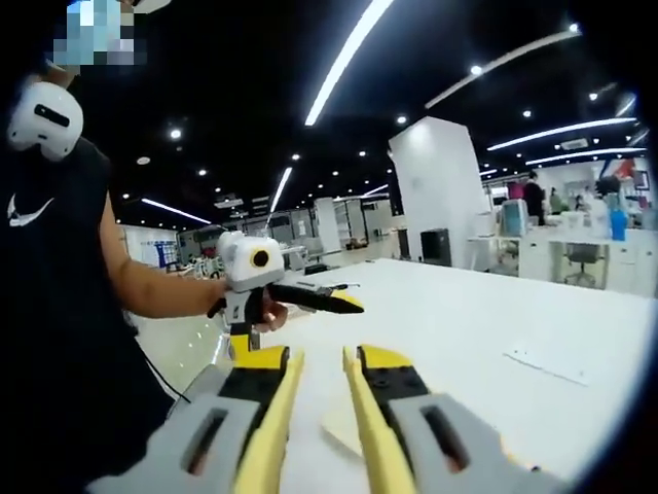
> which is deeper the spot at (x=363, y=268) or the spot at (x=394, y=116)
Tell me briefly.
The spot at (x=394, y=116), I'd say.
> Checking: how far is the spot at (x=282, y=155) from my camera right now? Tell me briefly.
12.1 feet, roughly.
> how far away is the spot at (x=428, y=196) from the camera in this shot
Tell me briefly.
9.4 feet.
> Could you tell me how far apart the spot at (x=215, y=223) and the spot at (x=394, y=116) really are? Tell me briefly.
Straight line: 17.5 feet.
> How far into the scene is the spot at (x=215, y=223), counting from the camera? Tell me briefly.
Close to 18.7 feet.
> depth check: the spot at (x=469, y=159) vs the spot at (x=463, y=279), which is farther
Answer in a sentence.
That's the spot at (x=469, y=159).
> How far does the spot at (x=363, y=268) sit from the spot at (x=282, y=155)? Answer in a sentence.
It's about 9.6 feet.
